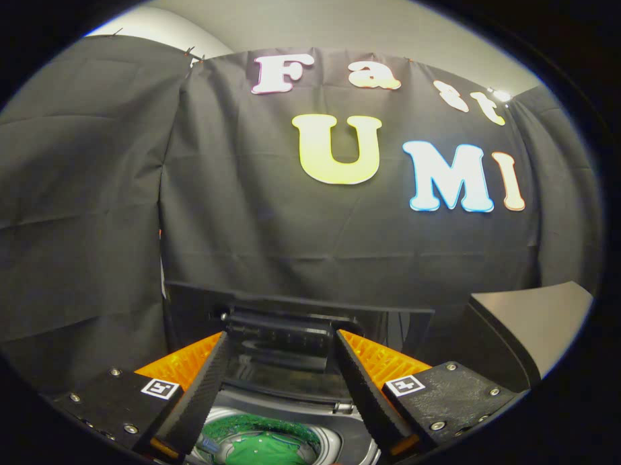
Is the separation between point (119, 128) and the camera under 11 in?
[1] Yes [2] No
[2]
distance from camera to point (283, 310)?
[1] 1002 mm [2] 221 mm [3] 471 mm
[2]
